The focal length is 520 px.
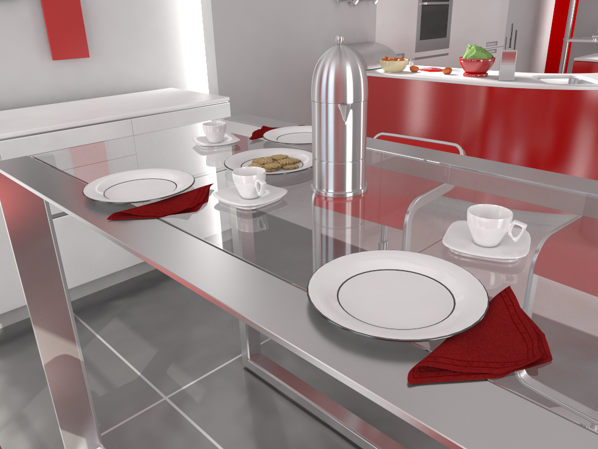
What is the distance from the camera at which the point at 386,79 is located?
3.67 metres

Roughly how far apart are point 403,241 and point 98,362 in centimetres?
176

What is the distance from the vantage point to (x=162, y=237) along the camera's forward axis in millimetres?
827

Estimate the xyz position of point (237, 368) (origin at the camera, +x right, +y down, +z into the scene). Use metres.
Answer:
(-0.25, 0.58, 2.08)

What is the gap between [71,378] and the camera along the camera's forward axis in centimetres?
154

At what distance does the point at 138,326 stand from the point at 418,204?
1.80 meters

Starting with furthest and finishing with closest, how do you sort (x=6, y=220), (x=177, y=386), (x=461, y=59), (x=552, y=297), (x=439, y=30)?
1. (x=439, y=30)
2. (x=461, y=59)
3. (x=177, y=386)
4. (x=6, y=220)
5. (x=552, y=297)

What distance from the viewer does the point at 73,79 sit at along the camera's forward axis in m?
2.94

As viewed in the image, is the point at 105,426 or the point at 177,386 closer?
the point at 105,426

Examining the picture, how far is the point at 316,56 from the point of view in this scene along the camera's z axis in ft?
12.9

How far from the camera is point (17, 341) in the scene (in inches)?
90.2

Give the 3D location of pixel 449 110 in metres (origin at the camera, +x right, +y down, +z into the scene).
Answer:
(0.99, -0.75, 3.39)

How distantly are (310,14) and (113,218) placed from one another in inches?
129

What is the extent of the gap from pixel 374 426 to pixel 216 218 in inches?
47.2

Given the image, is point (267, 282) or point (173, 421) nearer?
point (267, 282)

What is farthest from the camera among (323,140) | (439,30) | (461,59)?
(439,30)

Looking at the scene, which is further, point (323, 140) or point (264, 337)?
point (264, 337)

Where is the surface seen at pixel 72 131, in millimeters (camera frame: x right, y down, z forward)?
(-1023, -420, 2335)

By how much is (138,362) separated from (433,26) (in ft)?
13.7

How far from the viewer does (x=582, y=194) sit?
3.15 feet

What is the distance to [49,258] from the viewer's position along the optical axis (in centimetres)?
139

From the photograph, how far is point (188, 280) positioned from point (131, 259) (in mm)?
2162

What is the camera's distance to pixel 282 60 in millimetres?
3708
